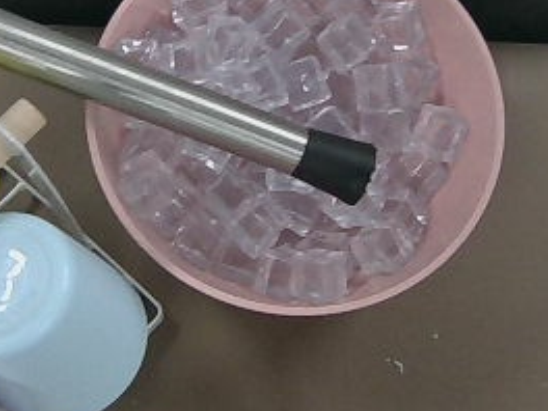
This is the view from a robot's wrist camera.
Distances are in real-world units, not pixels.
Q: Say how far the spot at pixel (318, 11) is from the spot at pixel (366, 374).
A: 196 mm
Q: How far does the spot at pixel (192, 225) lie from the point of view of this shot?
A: 489 mm
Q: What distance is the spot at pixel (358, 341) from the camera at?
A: 527 mm
